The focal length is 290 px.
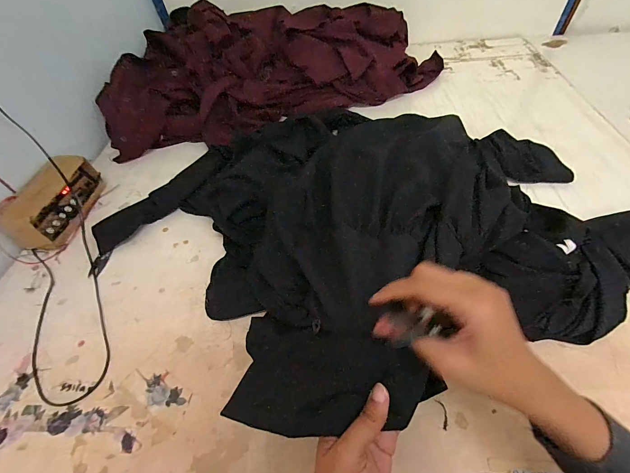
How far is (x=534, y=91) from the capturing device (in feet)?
2.408

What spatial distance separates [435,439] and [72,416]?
1.468 ft

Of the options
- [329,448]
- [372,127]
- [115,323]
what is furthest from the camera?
[372,127]

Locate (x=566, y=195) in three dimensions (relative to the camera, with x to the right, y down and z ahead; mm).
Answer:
(469, -76, 529)

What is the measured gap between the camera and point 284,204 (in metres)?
0.444

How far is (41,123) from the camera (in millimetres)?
618

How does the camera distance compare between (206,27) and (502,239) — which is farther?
(206,27)

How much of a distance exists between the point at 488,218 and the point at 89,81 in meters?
0.925

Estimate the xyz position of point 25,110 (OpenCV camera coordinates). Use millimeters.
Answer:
(-561, -246, 586)

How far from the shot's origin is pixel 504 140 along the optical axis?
1.943 ft

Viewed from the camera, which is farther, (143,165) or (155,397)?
(143,165)

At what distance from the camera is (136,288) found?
0.500 m

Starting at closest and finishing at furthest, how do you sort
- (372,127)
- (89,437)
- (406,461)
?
1. (406,461)
2. (89,437)
3. (372,127)

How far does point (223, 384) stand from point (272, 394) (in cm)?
14.6

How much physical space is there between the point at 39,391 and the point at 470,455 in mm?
548

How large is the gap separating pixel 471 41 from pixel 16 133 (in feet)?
3.994

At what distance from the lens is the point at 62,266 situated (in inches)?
20.73

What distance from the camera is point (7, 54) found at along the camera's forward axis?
1.847 ft

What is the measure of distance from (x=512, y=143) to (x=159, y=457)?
2.567 feet

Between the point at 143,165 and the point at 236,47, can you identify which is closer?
the point at 143,165

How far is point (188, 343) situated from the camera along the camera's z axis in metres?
0.432

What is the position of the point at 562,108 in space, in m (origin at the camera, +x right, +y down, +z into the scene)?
(0.586, -0.302, 0.668)

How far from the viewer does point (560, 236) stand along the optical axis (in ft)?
1.361
